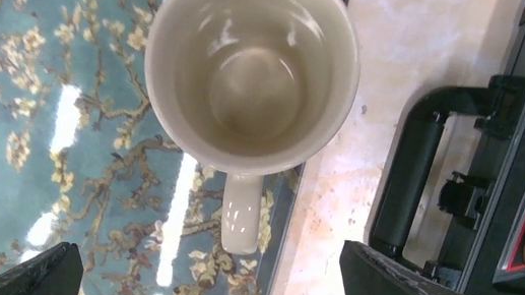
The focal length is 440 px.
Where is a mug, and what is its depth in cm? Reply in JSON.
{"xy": [252, 59], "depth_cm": 31.8}
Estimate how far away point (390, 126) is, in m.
0.32
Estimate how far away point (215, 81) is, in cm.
32.4
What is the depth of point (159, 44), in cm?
19.3
